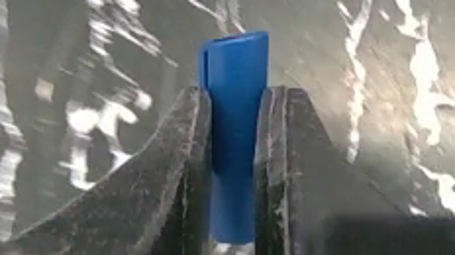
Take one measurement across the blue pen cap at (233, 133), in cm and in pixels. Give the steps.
True size ≈ 3.7 cm
Edges: (233, 36), (233, 242)
Size in pixels = 242 − 36 = 206 px
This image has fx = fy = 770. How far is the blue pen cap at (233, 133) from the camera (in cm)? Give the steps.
Distance from the camera = focal length × true size / size in pixels = 770 × 3.7 / 206 = 13.8 cm
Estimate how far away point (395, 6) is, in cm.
28.0
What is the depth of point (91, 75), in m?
0.291
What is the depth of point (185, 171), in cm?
9.8
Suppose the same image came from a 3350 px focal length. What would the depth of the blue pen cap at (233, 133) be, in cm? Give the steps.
Distance from the camera = focal length × true size / size in pixels = 3350 × 3.7 / 206 = 60.2 cm
